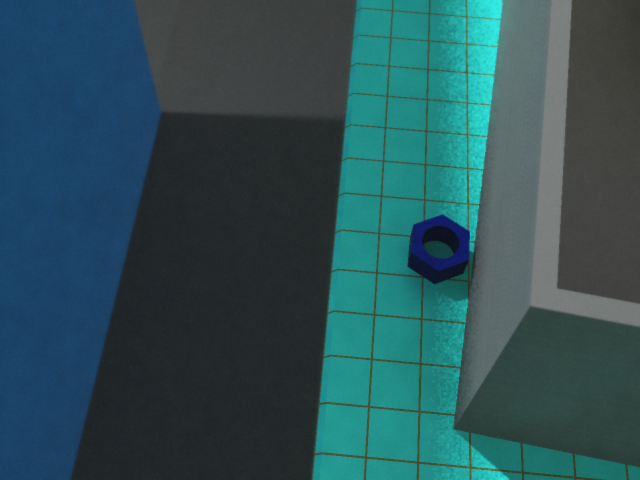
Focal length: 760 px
How far back from the lens is the nut at pixel x=445, y=235, in inches? Round it. Answer in JSON.
=> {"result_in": 9}
How about the nut at pixel x=445, y=235, does it exceed 1.3 in across? Answer in JSON.
=> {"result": false}
